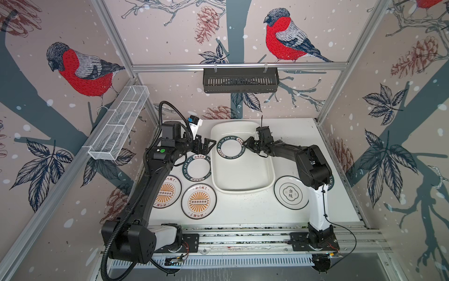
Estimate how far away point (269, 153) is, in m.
0.819
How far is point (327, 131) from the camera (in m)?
1.201
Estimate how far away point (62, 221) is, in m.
0.585
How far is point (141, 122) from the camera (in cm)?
110.2
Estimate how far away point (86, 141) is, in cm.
66.0
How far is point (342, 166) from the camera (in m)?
1.034
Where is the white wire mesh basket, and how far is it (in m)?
(109, 143), 0.718 m
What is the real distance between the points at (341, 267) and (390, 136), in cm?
57.2
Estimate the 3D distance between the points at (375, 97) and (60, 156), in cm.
126.6
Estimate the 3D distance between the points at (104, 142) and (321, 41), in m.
1.129
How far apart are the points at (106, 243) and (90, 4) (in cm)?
89.2
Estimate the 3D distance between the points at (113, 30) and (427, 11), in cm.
121.7
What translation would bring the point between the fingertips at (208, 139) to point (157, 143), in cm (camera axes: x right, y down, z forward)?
-15.4, 1.1, -18.1
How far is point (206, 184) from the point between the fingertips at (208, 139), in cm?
28.8
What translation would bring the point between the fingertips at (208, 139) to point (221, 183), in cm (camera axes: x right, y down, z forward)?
5.0, 24.1, 15.7
